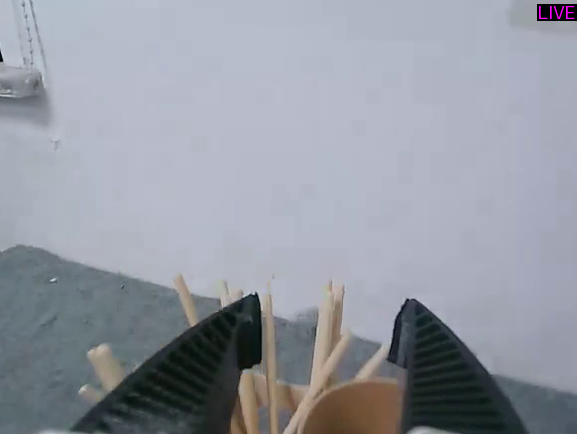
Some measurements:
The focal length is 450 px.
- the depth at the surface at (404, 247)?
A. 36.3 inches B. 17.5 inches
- B.
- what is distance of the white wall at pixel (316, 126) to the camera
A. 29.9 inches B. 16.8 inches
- B.
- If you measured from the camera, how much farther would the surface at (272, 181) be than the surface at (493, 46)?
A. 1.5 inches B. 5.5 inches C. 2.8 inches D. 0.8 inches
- B.
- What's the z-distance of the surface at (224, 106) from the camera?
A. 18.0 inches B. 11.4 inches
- A.
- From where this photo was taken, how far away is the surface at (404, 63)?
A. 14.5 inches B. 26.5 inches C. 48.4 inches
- A.
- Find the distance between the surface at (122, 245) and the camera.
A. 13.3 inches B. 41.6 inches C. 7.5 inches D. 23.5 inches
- D.
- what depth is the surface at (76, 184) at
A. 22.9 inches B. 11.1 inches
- A.
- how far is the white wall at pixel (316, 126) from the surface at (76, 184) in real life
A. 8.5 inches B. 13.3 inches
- B.
